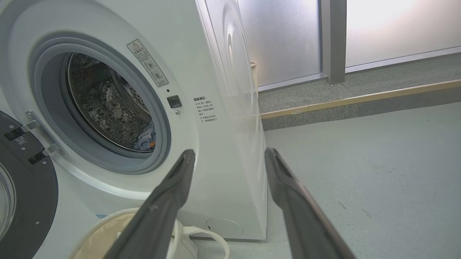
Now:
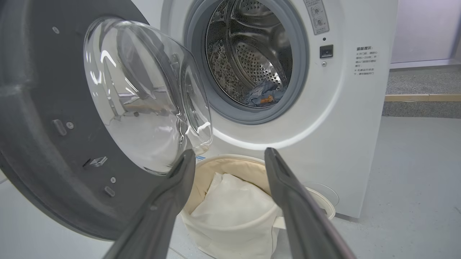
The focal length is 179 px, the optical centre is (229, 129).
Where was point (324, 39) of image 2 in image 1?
[168, 90]
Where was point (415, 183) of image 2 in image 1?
[308, 187]
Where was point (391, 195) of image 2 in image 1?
hidden
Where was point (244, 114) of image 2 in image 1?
[131, 163]
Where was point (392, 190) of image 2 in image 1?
hidden
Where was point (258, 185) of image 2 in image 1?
hidden
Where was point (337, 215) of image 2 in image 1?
[247, 240]
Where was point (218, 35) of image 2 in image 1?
[98, 78]
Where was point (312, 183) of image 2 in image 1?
[214, 219]
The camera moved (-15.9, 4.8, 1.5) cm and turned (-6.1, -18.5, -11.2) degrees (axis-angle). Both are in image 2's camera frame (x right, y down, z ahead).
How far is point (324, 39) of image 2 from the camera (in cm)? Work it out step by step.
Match in image 1: (168, 90)
Lens distortion: small
Corrected for the turn = (168, 90) rotated by (6.1, 18.5, 11.2) degrees = (237, 66)
Shift in x = 237 − 324 = -87 px
Pixels from centre = 237 − 229 = 8 px
Depth = (focal length × move right − pixels from centre × move ahead) ÷ shift = (179 × (-15.9) − 8 × 1.5) ÷ (-87) = (-2846.1 − 12) ÷ (-87) = -2858.1 ÷ (-87) = 32.9 cm
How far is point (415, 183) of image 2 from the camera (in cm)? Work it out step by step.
Match in image 1: (308, 187)
Lens distortion: too large to triangulate
Depth ≈ 56.0 cm
